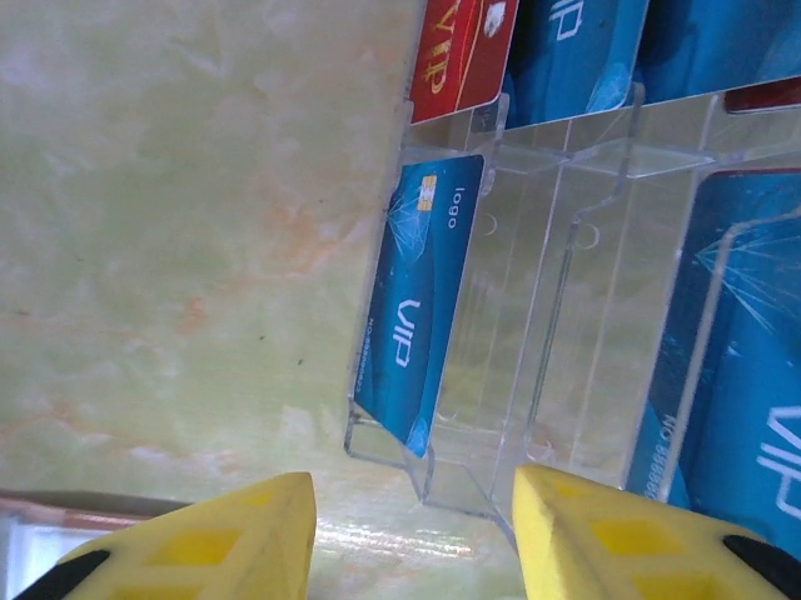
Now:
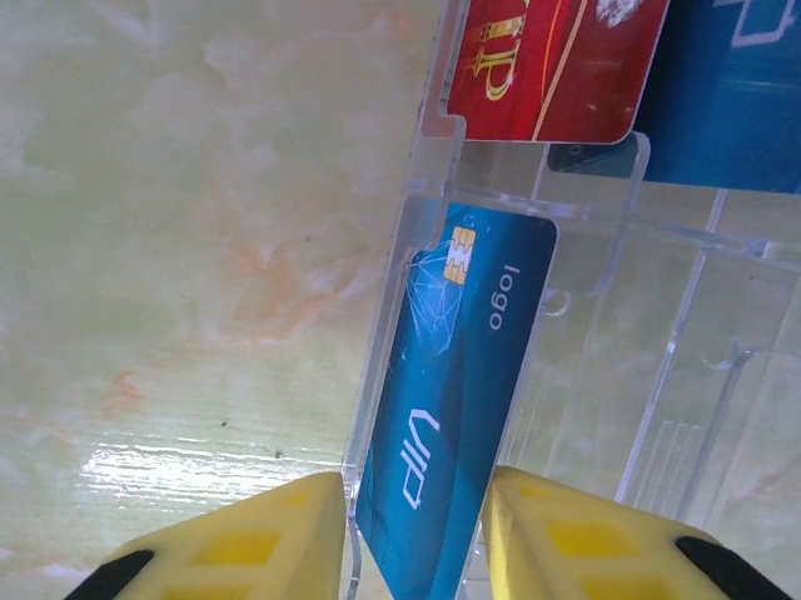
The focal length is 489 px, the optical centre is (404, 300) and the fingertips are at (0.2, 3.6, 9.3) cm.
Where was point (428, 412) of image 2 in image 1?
[411, 299]
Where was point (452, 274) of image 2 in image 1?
[423, 206]
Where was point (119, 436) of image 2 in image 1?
[189, 347]
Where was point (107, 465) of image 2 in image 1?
[180, 369]
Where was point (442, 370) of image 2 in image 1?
[419, 267]
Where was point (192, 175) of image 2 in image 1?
[244, 160]
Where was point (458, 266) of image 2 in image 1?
[427, 200]
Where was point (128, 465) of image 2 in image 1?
[195, 369]
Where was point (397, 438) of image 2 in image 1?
[390, 326]
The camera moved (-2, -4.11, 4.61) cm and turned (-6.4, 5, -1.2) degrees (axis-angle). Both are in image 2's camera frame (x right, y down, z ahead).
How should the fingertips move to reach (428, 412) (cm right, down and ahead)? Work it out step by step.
Same point in image 1: (411, 299)
Lens distortion: small
Without the rotation = (411, 299) rotated by (6.4, -5, 1.2) degrees = (369, 244)
Shift in y = 244 - 412 = -168 px
Pixels from centre = 244 - 300 = -56 px
Depth = (focal length · move down - pixels from centre · move ahead) / shift = (489 · (-4.11) - (-56) · 4.61) / (-168) = (-2009.79 - (-258.16)) / (-168) = -1751.63 / (-168) = 10.4 cm
Right of the camera = (x - centre x) · depth / focal length = (428 - 404) · 10.4 / 489 = 0.5 cm
Down from the camera = (y - centre y) · depth / focal length = (412 - 300) · 10.4 / 489 = 2.4 cm
Offset = (right, down, depth) - fingertips = (0.5, 2.4, 10.4) - (0.2, 3.6, 9.3) = (0.3, -1.2, 1.1) cm
Would closing now pinch that exact spot? no
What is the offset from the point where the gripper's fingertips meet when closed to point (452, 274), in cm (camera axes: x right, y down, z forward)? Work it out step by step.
Same point in image 1: (423, 206)
Lens distortion: small
Without the rotation = (423, 206) rotated by (6.4, -5, 1.2) degrees = (383, 148)
Shift in y = 148 - 274 = -126 px
Pixels from centre = 148 - 300 = -152 px
Depth = (focal length · move down - pixels from centre · move ahead) / shift = (489 · (-4.11) - (-152) · 4.61) / (-126) = (-2009.79 - (-700.72)) / (-126) = -1309.07 / (-126) = 10.4 cm
Right of the camera = (x - centre x) · depth / focal length = (452 - 404) · 10.4 / 489 = 1.0 cm
Down from the camera = (y - centre y) · depth / focal length = (274 - 300) · 10.4 / 489 = -0.6 cm
Offset = (right, down, depth) - fingertips = (1.0, -0.6, 10.4) - (0.2, 3.6, 9.3) = (0.8, -4.2, 1.1) cm
Would closing now pinch that exact spot? no
